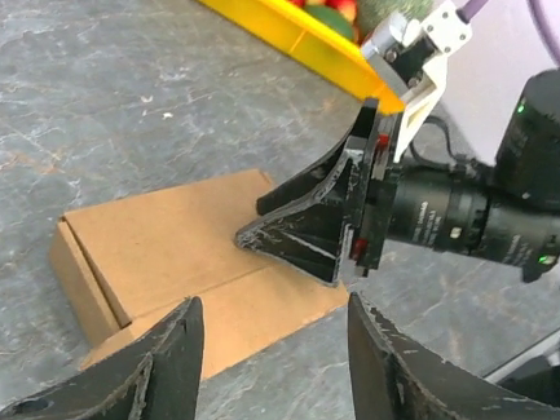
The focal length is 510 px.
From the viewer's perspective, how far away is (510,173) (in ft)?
0.93

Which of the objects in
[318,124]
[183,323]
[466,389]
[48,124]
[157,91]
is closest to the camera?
[466,389]

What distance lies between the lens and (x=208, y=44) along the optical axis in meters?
0.59

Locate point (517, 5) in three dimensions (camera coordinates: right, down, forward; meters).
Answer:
(0.351, -0.301, 0.764)

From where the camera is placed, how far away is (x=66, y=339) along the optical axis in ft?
1.10

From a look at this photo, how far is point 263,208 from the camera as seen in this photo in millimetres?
395

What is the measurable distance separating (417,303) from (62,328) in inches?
13.80

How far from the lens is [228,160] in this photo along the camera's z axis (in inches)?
19.92

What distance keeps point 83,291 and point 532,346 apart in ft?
1.70

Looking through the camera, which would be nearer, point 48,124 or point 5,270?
point 5,270

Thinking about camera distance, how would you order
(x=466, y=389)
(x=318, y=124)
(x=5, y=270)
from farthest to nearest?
(x=318, y=124) → (x=5, y=270) → (x=466, y=389)

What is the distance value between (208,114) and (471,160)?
28.7cm

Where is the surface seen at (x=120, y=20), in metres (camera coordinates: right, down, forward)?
(-0.166, -0.197, 0.541)

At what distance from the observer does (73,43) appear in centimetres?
48.8

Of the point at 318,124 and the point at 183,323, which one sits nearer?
the point at 183,323

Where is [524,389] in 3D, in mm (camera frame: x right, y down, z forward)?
(239, 176, 480)

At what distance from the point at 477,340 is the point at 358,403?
1.565ft

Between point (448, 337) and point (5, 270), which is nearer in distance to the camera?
point (5, 270)

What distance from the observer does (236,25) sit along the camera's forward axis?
643 millimetres

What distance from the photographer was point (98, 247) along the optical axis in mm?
324

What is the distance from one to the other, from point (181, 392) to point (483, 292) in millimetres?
561

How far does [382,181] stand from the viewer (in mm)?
294

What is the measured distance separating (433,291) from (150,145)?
0.34 metres
